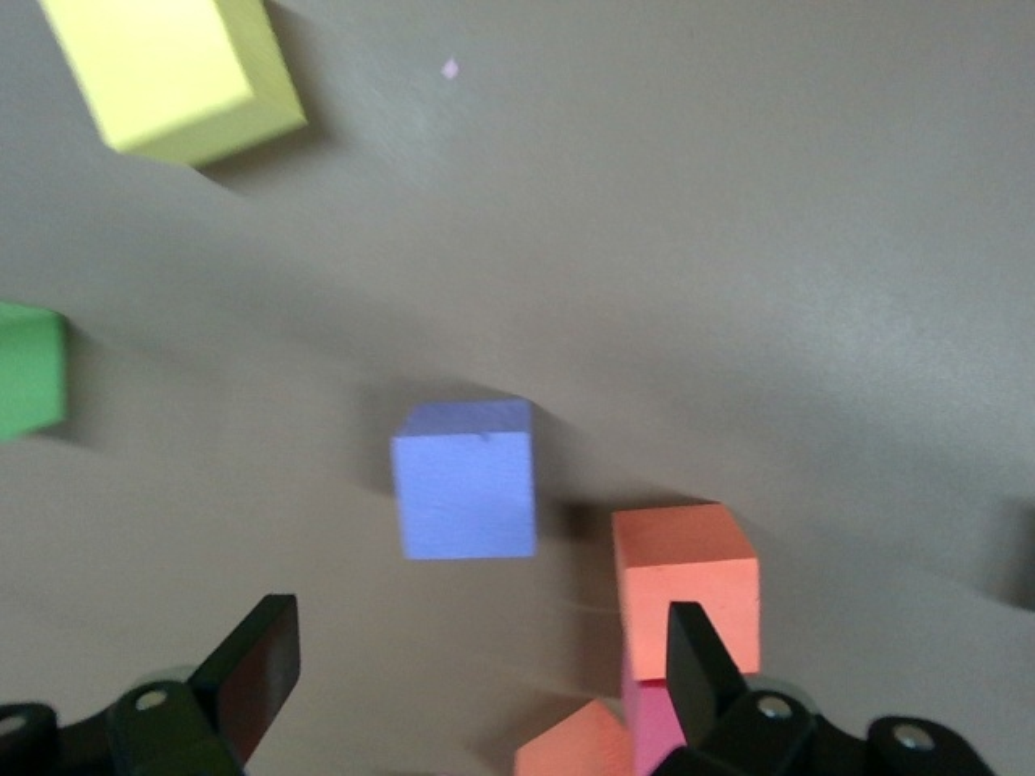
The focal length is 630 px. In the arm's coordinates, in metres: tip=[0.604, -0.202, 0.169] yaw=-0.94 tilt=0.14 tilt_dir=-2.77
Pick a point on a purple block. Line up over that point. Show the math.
Purple block: pixel (466, 479)
Where the gripper would land: (508, 478)
Error right in the picture ~ -0.018 m
Error up in the picture ~ -0.001 m
Picture right, in the arm's axes = (cos(yaw), sin(yaw)) = (cos(-0.94), sin(-0.94)) = (0.590, -0.808)
Picture up, in the arm's axes = (-sin(yaw), cos(yaw)) = (0.808, 0.590)
Move = error right * picture right + error up * picture up = -0.018 * (0.590, -0.808) + (-0.001) * (0.808, 0.590) = (-0.011, 0.014) m
New position = tip + move = (0.604, -0.202) + (-0.011, 0.014) = (0.593, -0.188) m
Distance to move = sqrt((-0.011)**2 + 0.014**2) = 0.018 m
Lined up to begin with (within 0.02 m)? 0.018 < 0.02, so yes
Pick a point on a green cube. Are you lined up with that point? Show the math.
Green cube: pixel (25, 372)
Where the gripper would land: (508, 478)
Error right in the picture ~ -0.242 m
Error up in the picture ~ 0.045 m
Picture right, in the arm's axes = (cos(yaw), sin(yaw)) = (cos(-0.94), sin(-0.94)) = (0.590, -0.808)
Picture up, in the arm's axes = (-sin(yaw), cos(yaw)) = (0.808, 0.590)
Move = error right * picture right + error up * picture up = -0.242 * (0.590, -0.808) + 0.045 * (0.808, 0.590) = (-0.106, 0.222) m
New position = tip + move = (0.604, -0.202) + (-0.106, 0.222) = (0.498, 0.020) m
Distance to move = sqrt((-0.106)**2 + 0.222**2) = 0.246 m
Lined up (within 0.02 m)? 0.246 >= 0.02, so no
